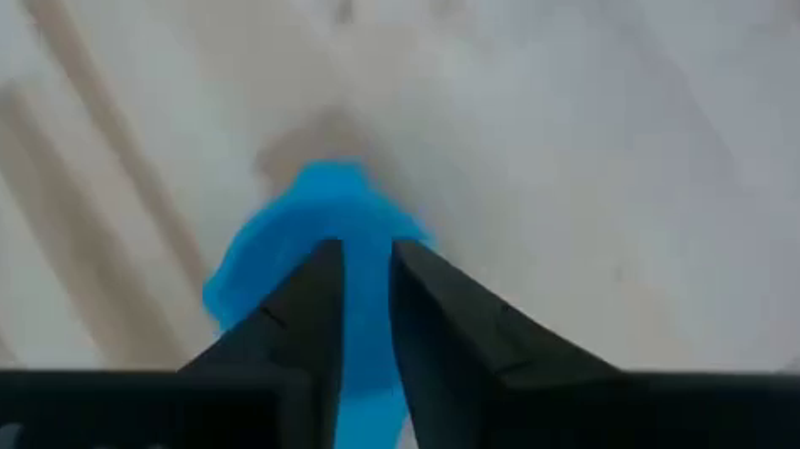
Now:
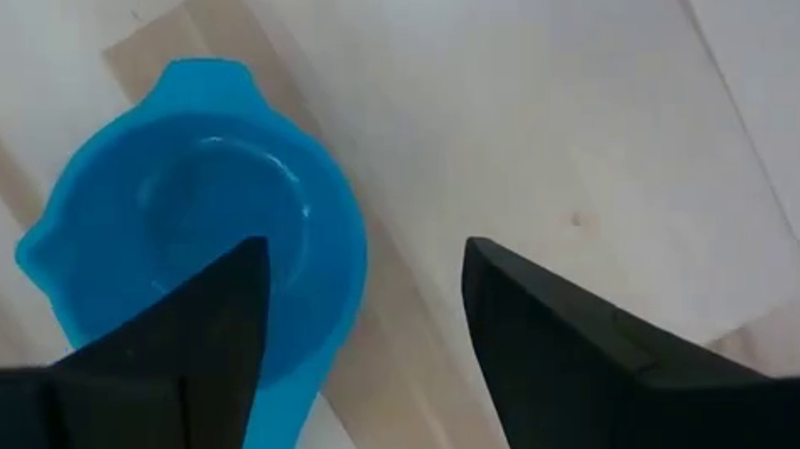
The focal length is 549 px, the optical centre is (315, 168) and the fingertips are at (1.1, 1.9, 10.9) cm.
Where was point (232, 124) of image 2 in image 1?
[348, 204]
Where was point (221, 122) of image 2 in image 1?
[341, 203]
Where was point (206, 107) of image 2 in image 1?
[333, 195]
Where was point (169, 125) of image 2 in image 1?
[306, 208]
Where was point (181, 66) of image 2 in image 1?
[314, 165]
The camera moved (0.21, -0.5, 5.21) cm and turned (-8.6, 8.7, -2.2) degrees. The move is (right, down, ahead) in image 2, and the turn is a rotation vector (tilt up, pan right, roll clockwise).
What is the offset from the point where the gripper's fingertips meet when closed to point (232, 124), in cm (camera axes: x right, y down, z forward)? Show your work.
Same point in image 1: (348, 204)
Lens distortion: small
Corrected for the turn = (348, 204) rotated by (8.6, -8.7, 2.2) degrees = (264, 121)
Parallax in x = 264 - 232 = 32 px
Pixels from centre = 264 - 315 = -51 px
Depth = (focal length * move right - pixels from centre * move ahead) / parallax = (549 * 0.21 - (-51) * 5.21) / 32 = (115.29 - (-265.71)) / 32 = 381 / 32 = 11.9 cm
Right of the camera = (x - centre x) * depth / focal length = (232 - 315) * 11.9 / 549 = -1.8 cm
Down from the camera = (y - centre y) * depth / focal length = (124 - 168) * 11.9 / 549 = -1.0 cm
Offset = (right, down, depth) - fingertips = (-1.8, -1.0, 11.9) - (1.1, 1.9, 10.9) = (-2.9, -2.9, 1.0) cm
Would the fingertips close on that exact spot? no
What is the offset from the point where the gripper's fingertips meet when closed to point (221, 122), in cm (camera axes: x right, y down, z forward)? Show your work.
Same point in image 1: (341, 203)
Lens distortion: small
Corrected for the turn = (341, 203) rotated by (8.6, -8.7, 2.2) degrees = (257, 120)
Parallax in x = 257 - 221 = 36 px
Pixels from centre = 257 - 315 = -58 px
Depth = (focal length * move right - pixels from centre * move ahead) / parallax = (549 * 0.21 - (-58) * 5.21) / 36 = (115.29 - (-302.18)) / 36 = 417.47 / 36 = 11.6 cm
Right of the camera = (x - centre x) * depth / focal length = (221 - 315) * 11.6 / 549 = -2.0 cm
Down from the camera = (y - centre y) * depth / focal length = (122 - 168) * 11.6 / 549 = -1.0 cm
Offset = (right, down, depth) - fingertips = (-2.0, -1.0, 11.6) - (1.1, 1.9, 10.9) = (-3.1, -2.9, 0.7) cm
Would the fingertips close on that exact spot? no
